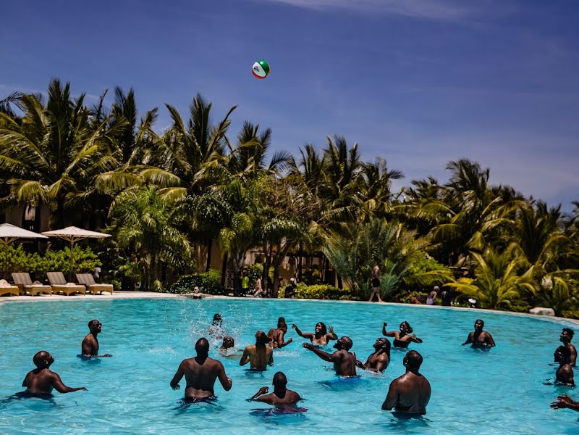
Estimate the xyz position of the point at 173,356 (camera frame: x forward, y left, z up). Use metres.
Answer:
(13.01, 2.41, -2.88)

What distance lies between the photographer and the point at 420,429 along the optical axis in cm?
787

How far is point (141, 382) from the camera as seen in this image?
34.4 ft

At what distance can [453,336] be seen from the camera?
57.0 ft

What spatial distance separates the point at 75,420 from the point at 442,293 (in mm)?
20226

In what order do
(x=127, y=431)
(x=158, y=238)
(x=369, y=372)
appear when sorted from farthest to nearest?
(x=158, y=238) → (x=369, y=372) → (x=127, y=431)

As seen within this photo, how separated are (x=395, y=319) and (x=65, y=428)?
14760 mm

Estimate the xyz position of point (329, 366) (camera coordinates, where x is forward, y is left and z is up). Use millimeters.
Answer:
(12135, -782, -2895)

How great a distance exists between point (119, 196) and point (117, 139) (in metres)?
4.94

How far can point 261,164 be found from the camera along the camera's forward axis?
111 ft

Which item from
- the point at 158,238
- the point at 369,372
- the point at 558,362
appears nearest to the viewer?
the point at 369,372

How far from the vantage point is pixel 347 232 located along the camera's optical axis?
2883cm

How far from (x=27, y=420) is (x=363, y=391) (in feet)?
16.3

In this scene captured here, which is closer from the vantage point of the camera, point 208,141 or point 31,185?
point 31,185

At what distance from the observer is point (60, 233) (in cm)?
2558

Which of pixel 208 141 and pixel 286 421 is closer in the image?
pixel 286 421

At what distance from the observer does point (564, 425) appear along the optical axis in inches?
327

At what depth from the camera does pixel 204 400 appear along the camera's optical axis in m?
8.35

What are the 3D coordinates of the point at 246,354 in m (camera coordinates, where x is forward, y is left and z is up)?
(10.92, 0.75, -2.39)

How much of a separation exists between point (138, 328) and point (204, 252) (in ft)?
53.6

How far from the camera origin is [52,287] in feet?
77.6

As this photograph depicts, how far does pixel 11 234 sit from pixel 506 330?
18113mm
